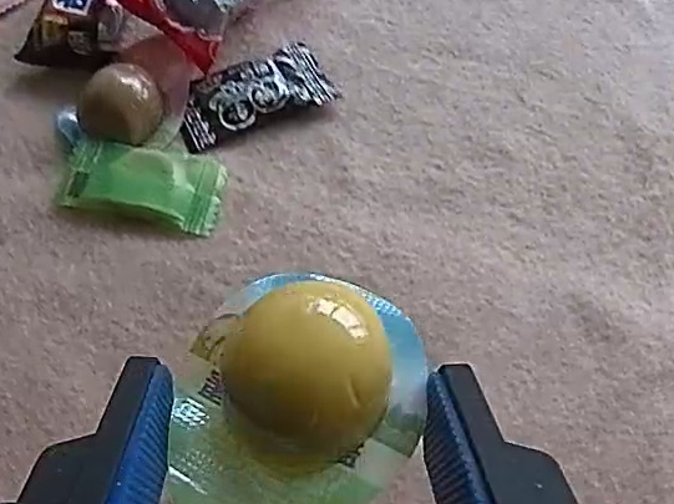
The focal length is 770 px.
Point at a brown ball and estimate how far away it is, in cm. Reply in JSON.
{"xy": [123, 102], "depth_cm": 22.6}
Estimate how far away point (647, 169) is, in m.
0.226
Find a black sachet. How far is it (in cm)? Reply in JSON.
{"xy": [262, 96], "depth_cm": 23.6}
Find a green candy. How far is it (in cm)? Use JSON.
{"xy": [143, 191], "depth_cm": 21.4}
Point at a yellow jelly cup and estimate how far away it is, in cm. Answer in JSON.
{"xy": [305, 365], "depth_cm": 10.5}
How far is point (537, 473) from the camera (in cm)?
8.9
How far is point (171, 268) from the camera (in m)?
0.205
